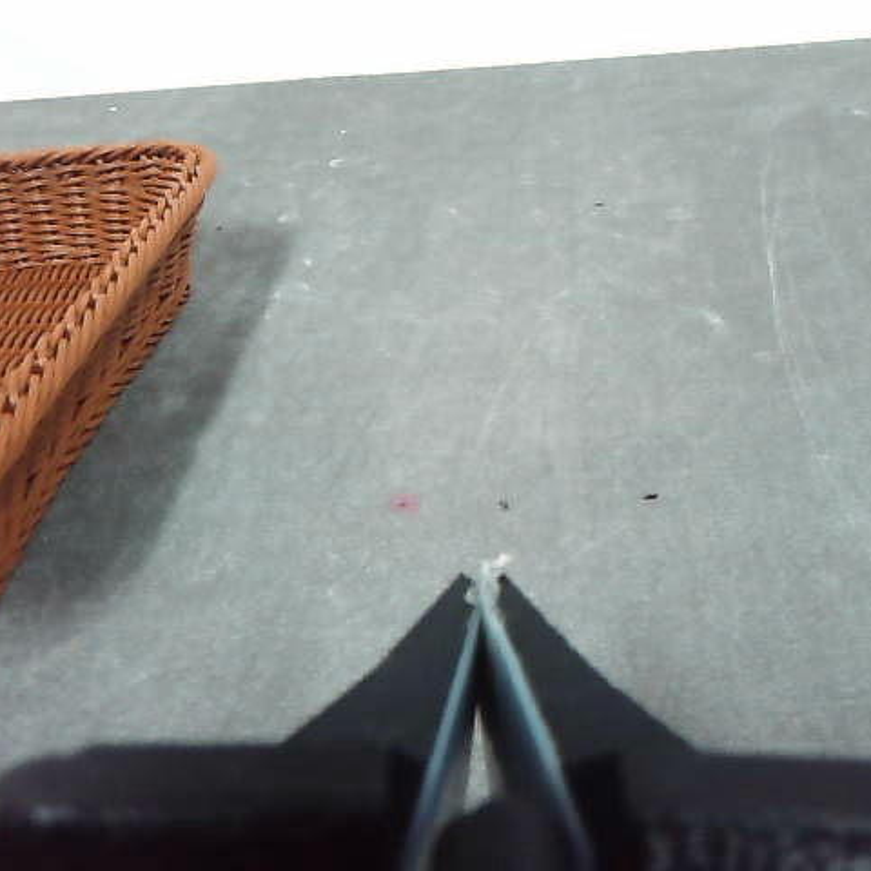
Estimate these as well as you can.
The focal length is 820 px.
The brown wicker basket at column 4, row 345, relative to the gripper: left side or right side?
left
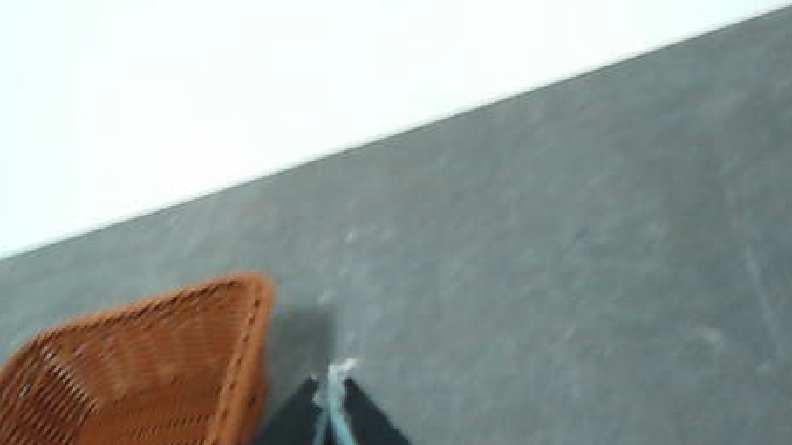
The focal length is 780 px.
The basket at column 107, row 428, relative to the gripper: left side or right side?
left
